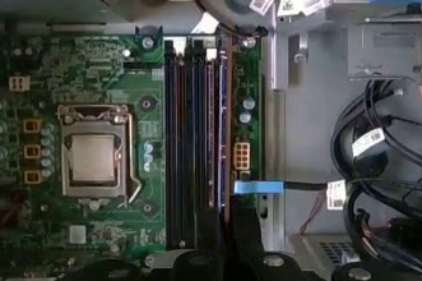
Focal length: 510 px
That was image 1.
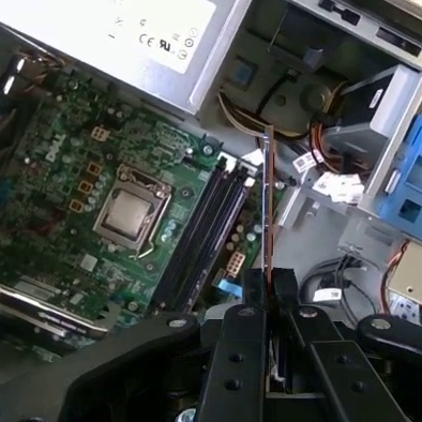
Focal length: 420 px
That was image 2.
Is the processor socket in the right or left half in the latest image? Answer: left
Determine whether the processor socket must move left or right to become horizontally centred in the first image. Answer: right
